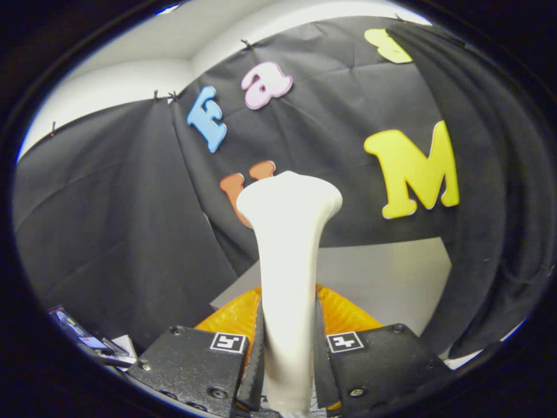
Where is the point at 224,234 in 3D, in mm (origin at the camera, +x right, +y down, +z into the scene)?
(-289, 152, 983)

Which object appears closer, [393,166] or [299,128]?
[393,166]

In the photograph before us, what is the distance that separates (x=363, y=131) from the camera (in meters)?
0.499

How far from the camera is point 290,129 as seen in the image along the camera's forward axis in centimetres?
62.5

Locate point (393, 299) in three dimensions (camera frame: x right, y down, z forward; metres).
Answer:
(0.217, 0.197, 0.276)

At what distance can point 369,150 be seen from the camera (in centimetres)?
50.8

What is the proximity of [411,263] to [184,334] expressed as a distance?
45.5 centimetres

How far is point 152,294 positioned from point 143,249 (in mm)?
253

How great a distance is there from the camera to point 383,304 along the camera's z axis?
274 mm

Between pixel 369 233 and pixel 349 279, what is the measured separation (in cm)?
29.5

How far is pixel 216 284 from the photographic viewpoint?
2.948 ft

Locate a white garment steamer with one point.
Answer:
[288,261]

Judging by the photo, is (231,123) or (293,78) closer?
(293,78)

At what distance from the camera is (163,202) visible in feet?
2.599

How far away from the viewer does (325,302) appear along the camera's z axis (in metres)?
0.106

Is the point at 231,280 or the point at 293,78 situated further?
the point at 231,280

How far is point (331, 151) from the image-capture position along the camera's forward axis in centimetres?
58.2

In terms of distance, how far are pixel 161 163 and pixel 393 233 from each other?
106.7 cm
